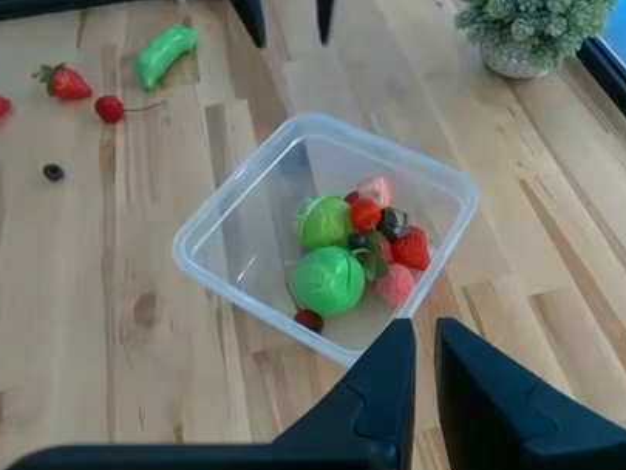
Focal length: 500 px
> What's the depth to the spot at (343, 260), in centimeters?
37.1 cm
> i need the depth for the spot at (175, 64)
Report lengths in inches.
23.8 in
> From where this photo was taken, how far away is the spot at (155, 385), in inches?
14.7 in
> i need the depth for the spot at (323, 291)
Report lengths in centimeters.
36.2 cm
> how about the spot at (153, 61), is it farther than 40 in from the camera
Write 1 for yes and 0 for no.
0
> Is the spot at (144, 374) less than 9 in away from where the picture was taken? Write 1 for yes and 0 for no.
0
